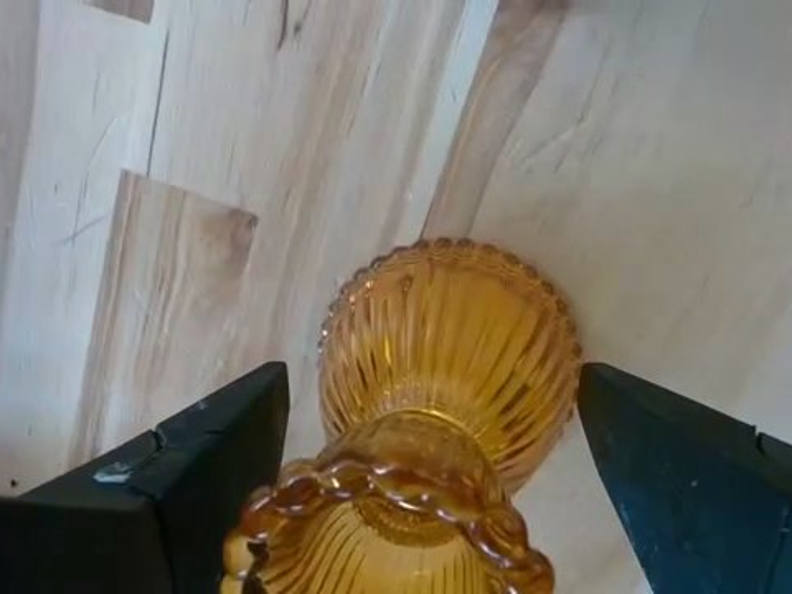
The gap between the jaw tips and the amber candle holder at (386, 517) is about 1.3 inches.
